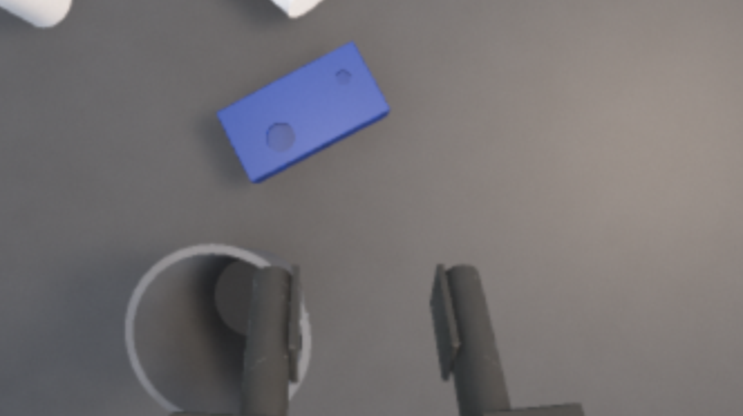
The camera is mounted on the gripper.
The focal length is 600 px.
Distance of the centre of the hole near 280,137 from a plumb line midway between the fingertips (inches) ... 2 in
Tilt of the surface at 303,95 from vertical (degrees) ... 90 degrees
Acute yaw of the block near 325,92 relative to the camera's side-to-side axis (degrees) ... 28 degrees
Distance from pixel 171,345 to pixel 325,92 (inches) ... 5 in
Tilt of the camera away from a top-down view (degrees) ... 2 degrees
